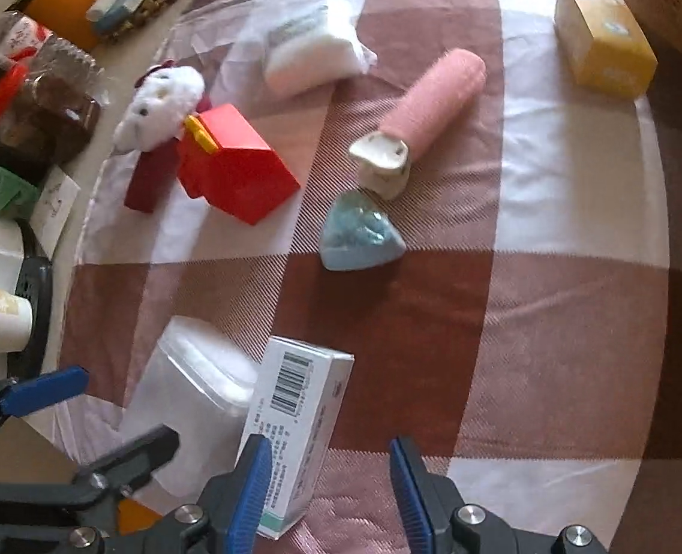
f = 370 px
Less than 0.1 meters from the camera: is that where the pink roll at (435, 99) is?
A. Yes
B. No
B. No
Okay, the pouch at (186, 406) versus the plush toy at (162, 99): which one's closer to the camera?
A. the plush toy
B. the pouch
B. the pouch
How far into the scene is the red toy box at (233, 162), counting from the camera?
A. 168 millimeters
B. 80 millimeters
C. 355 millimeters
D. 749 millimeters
A. 168 millimeters
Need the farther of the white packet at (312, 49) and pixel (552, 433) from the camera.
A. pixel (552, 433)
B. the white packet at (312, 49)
B. the white packet at (312, 49)
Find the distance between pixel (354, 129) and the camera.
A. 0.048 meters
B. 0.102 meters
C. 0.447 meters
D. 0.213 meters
D. 0.213 meters
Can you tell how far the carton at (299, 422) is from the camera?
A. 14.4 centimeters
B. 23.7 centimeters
A. 14.4 centimeters
